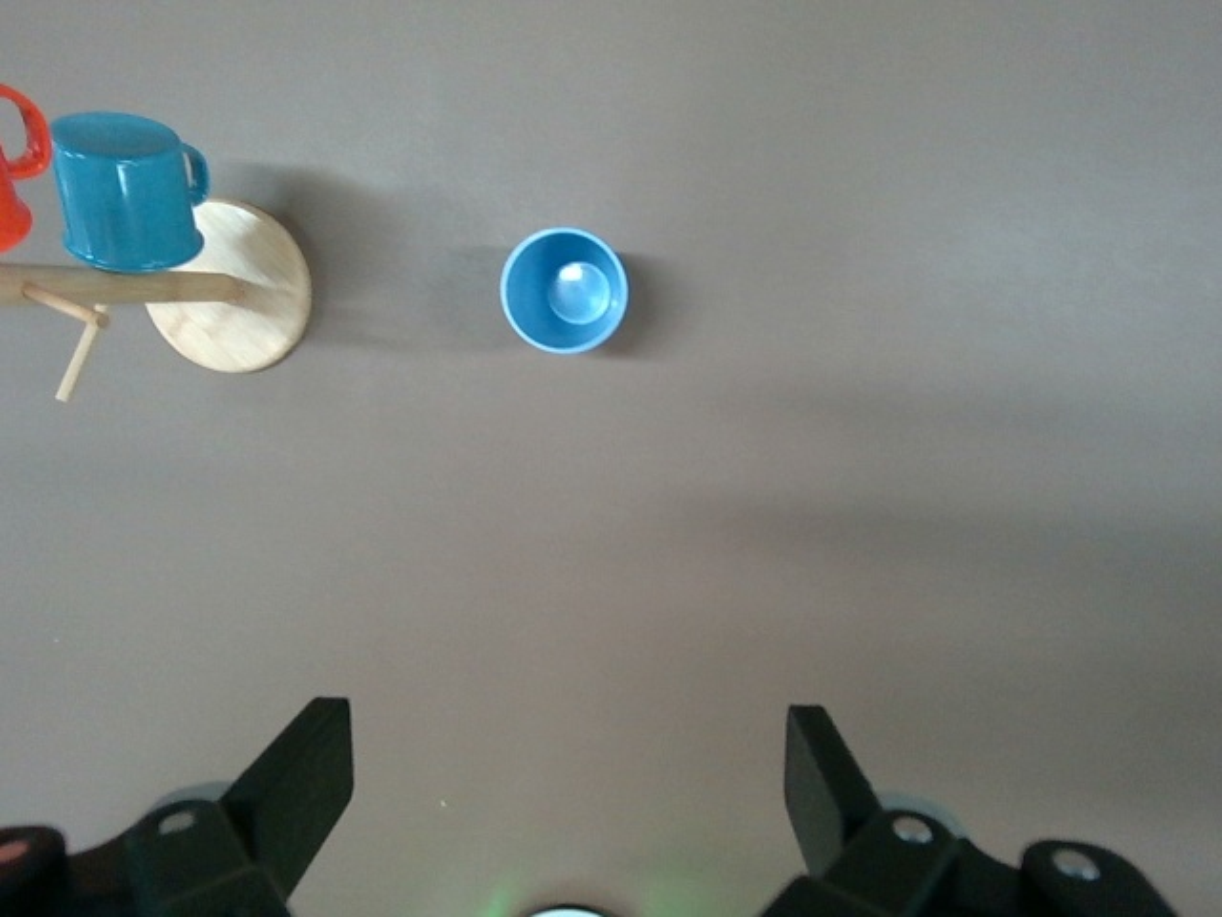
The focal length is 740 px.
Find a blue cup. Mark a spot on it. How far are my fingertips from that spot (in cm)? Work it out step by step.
Where the fingertips would meet: pixel (570, 746), depth ≈ 16.4 cm
Blue cup: pixel (128, 180), depth ≈ 41.5 cm
Forward = object depth - fingertip depth = 41.5 - 16.4 = 25.1 cm
Right of the fingertips ≈ -26.6 cm
Down from the fingertips ≈ -22.4 cm
Straight-line distance = √(forward² + right² + down²) = √(25.1² + (-26.6)² + (-22.4)²) = 42.9 cm
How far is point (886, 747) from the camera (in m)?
0.646
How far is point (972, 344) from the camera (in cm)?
56.6
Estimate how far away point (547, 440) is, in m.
0.597
